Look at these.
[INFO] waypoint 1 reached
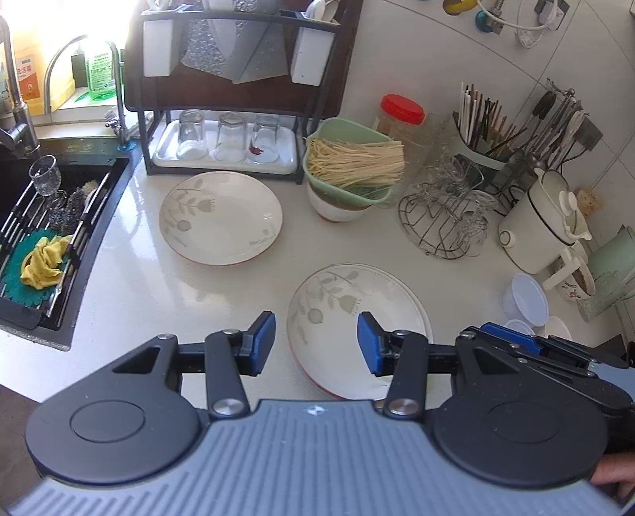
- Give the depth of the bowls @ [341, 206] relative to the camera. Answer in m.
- Looks like 0.433m.
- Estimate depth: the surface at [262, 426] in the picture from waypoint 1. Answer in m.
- The surface at [262, 426] in the picture from waypoint 1 sits about 0.053m away.
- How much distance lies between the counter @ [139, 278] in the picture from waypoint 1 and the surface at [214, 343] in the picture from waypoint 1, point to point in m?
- Straight line: 0.337m.
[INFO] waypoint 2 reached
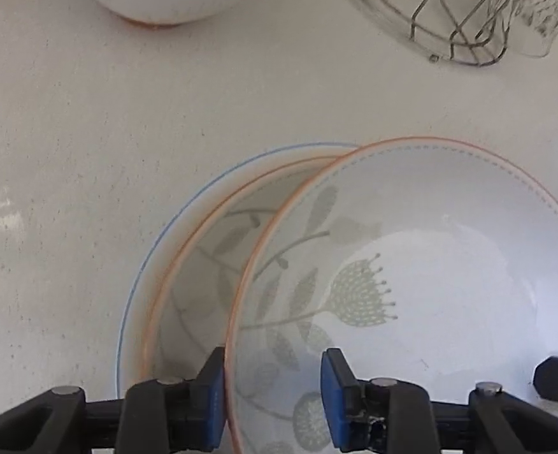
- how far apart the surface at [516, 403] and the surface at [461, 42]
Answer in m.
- My estimate is 0.317m.
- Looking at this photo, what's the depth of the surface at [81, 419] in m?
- Approximately 0.087m.
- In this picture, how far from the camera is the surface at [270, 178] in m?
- 0.168m, roughly.
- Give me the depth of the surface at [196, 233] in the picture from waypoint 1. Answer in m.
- Looks like 0.416m.
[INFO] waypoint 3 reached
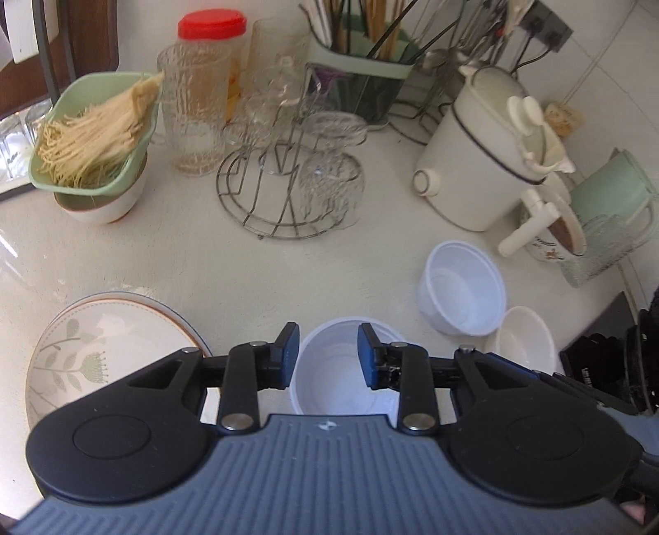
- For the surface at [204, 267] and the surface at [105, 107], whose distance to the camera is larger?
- The surface at [204, 267] is further.
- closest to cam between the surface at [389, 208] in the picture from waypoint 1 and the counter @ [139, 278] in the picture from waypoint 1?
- The counter @ [139, 278] in the picture from waypoint 1, it seems.
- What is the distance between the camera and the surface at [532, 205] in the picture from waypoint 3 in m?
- Maybe 0.338m.
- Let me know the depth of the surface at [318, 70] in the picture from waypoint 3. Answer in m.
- 0.317m, roughly.
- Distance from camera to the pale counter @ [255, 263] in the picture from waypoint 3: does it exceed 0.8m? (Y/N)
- N
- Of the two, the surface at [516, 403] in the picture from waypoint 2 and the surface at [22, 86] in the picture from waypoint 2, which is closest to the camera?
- The surface at [516, 403] in the picture from waypoint 2 is in front.
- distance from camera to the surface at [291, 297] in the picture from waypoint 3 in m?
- It's roughly 0.311m from the lens.
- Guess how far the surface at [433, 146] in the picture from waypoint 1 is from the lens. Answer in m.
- 0.539m.
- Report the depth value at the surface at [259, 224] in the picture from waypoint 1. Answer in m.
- 0.452m from the camera.
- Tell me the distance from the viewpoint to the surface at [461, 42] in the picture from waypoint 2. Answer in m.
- Approximately 0.331m.
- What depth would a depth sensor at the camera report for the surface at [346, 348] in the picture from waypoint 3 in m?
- Roughly 0.299m from the viewpoint.
